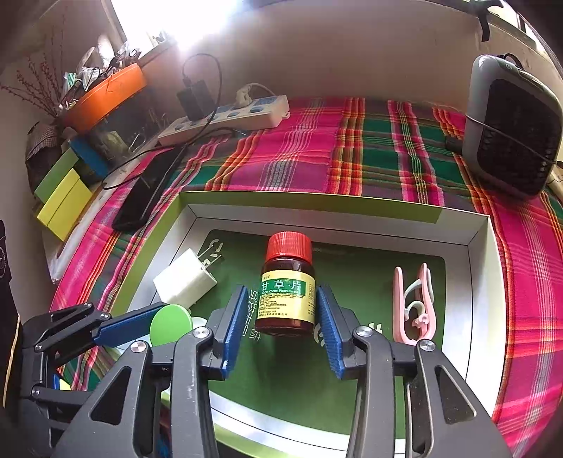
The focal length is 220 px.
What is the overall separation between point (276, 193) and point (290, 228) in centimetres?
3.2

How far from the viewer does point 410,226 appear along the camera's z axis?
0.397 ft

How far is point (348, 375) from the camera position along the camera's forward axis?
0.065 m

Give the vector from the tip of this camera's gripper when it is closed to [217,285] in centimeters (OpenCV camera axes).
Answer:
(-4.7, 0.0, 2.2)

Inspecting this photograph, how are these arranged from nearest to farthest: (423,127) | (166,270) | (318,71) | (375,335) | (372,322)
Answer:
(375,335) → (372,322) → (166,270) → (423,127) → (318,71)

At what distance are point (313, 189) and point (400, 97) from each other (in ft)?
0.854

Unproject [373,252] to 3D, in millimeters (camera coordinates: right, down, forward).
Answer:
(62, 11, 136)

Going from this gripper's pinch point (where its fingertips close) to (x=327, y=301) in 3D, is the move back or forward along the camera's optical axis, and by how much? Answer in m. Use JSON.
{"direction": "back", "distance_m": 0.028}

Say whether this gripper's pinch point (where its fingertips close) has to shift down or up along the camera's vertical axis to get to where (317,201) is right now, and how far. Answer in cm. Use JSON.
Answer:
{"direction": "up", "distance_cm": 5.8}

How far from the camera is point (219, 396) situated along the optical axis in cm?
10.3

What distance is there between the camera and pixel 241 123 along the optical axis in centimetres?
28.3

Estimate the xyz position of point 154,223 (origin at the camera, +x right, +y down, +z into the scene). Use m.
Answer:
(-0.141, -0.014, 0.213)

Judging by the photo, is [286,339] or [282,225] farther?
[282,225]

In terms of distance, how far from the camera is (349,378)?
0.066 meters

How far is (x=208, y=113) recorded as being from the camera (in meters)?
0.326

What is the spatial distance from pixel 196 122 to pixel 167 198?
0.559 ft

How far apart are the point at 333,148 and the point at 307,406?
0.756 ft

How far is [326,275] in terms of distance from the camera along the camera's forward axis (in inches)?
5.36

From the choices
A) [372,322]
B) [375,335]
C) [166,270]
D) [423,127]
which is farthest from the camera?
[423,127]

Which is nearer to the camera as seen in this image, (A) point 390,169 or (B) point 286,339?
(B) point 286,339

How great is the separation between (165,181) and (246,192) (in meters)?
0.178

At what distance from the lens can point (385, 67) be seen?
0.229 metres

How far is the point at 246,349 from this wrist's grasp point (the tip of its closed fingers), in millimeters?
41

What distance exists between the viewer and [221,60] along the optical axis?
30.3cm

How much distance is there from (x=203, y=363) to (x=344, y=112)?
0.325 meters

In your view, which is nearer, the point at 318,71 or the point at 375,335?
the point at 375,335

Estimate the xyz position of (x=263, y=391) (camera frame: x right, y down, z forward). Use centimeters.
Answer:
(-1.0, 9.0, 10.3)
